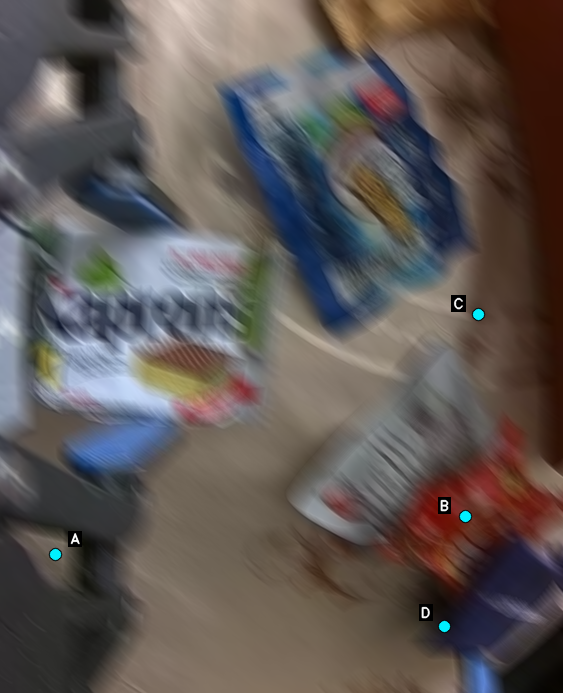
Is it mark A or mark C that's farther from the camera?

Mark C

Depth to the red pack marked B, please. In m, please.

0.191 m

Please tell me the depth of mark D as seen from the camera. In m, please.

0.216 m

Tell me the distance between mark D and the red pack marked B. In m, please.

0.073 m

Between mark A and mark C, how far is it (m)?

0.192 m

